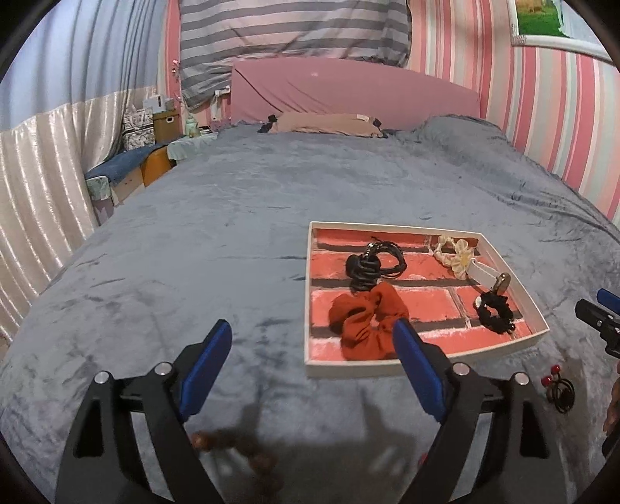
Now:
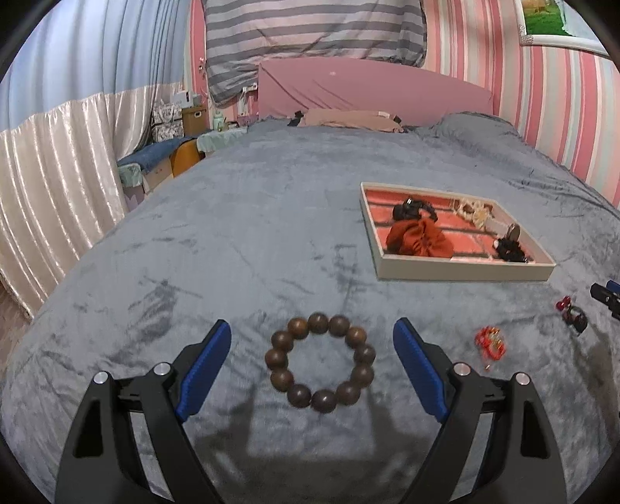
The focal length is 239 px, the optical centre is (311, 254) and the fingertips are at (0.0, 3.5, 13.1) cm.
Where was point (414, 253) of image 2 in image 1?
[358, 344]
